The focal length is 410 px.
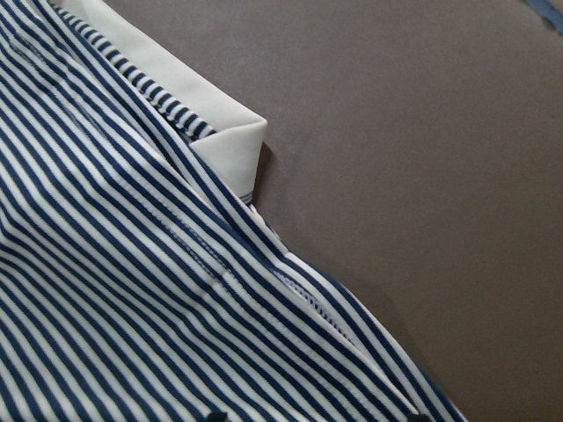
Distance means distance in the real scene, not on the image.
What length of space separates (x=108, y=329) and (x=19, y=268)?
0.051 meters

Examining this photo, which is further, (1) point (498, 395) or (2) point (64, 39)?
(2) point (64, 39)

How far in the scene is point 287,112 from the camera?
209 mm

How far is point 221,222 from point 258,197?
0.092 feet

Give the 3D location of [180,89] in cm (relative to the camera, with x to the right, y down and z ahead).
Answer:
(-5.2, -6.2, 20.8)

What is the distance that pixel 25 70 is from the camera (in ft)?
0.693

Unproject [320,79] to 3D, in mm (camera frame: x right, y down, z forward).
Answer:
(20, -68, 214)

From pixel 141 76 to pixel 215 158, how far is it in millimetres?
67

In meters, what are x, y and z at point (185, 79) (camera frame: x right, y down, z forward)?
(-0.050, -0.067, 0.211)

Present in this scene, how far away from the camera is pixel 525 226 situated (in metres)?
0.184

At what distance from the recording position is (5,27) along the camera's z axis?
8.41 inches

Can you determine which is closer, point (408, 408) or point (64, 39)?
point (408, 408)

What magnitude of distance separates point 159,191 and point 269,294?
0.065 metres

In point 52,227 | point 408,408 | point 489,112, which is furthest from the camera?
point 489,112

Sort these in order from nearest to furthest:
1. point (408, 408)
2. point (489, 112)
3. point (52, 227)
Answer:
point (408, 408), point (52, 227), point (489, 112)

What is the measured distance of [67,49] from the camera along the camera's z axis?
8.31 inches

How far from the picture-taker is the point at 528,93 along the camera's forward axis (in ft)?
0.670

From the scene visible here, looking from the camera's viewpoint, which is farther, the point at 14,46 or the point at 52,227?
the point at 14,46

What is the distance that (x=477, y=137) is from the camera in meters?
0.199

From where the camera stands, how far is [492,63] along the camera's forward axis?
8.29 inches

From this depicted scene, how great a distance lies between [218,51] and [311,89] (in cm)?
5.7

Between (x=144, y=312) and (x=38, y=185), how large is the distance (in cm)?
7.4

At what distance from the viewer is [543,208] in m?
0.186
